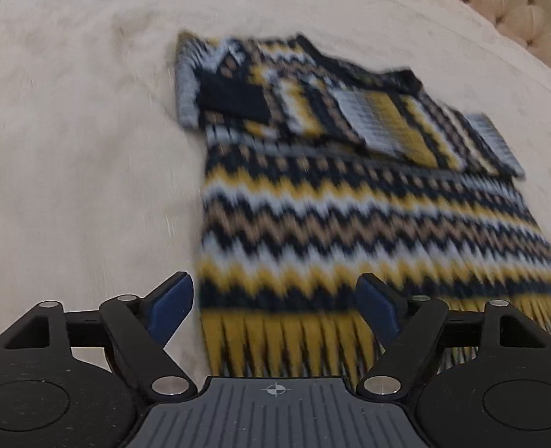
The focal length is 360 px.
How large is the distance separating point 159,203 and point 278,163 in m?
0.097

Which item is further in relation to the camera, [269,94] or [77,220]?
[269,94]

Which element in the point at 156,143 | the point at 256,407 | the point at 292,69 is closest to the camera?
the point at 256,407

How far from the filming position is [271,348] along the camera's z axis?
0.178 m

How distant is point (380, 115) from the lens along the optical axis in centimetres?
34.7

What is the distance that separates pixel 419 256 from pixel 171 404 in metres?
0.226

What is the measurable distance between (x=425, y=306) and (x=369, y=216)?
0.167m

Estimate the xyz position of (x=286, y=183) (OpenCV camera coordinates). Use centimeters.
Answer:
(0.8, -2.9, 25.8)

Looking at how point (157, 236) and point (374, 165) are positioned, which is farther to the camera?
point (374, 165)

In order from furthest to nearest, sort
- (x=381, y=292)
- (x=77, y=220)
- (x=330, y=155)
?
1. (x=330, y=155)
2. (x=77, y=220)
3. (x=381, y=292)

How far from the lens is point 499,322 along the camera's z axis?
7.9 cm

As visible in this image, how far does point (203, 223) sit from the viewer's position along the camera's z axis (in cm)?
21.7

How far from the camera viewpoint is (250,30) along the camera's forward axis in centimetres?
39.1

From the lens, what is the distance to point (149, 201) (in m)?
0.214

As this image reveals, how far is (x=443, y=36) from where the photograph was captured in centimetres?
71.0

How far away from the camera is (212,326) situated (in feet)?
0.575

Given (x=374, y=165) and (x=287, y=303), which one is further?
(x=374, y=165)

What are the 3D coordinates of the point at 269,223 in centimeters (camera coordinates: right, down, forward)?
(-0.4, 0.0, 22.8)

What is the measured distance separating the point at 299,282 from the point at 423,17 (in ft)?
2.888

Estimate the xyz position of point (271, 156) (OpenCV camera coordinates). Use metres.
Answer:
(-0.003, -0.052, 0.274)

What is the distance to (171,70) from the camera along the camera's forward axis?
0.301 m

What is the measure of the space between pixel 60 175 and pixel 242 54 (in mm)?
238

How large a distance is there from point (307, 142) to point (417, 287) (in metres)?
0.145
